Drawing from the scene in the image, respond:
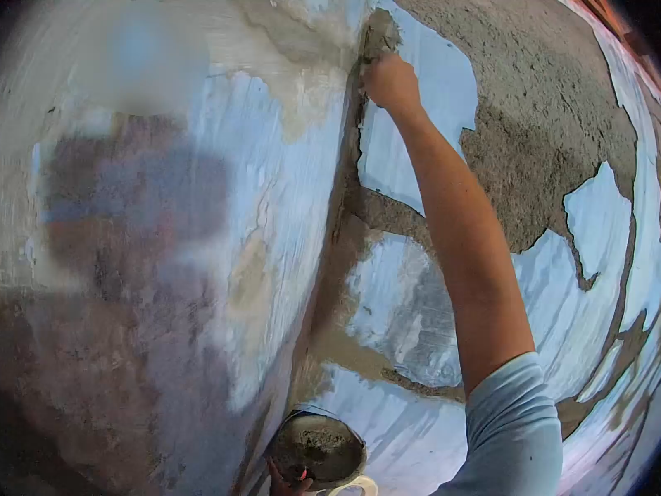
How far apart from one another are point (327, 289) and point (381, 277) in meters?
0.121

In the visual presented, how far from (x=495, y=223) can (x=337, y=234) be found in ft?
1.084

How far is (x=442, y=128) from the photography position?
433mm

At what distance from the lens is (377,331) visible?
0.543 m

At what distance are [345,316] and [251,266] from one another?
1.245 feet

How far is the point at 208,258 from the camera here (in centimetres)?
15.2

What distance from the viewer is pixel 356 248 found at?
517mm

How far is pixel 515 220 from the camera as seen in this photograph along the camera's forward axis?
1.400ft

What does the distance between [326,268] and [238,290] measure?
1.128 feet

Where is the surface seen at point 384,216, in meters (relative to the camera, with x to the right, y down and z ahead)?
(0.106, -0.062, 0.494)

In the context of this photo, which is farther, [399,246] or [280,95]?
[399,246]

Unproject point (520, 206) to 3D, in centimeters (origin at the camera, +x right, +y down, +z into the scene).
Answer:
(39.6, -8.9, 41.6)

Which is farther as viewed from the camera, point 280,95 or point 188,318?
point 280,95

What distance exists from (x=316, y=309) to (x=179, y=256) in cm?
46.2

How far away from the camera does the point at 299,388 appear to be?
626 mm

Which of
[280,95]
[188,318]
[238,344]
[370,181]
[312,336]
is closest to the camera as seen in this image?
[188,318]

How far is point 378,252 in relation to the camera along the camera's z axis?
1.664 feet

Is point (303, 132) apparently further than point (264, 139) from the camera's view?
Yes

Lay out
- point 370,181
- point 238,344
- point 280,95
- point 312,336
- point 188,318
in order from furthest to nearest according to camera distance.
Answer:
point 312,336, point 370,181, point 238,344, point 280,95, point 188,318

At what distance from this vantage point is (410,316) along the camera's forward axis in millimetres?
520

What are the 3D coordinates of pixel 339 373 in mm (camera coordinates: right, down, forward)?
(27, 317, 590)

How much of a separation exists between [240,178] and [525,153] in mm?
557

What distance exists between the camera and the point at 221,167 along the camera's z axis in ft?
0.456
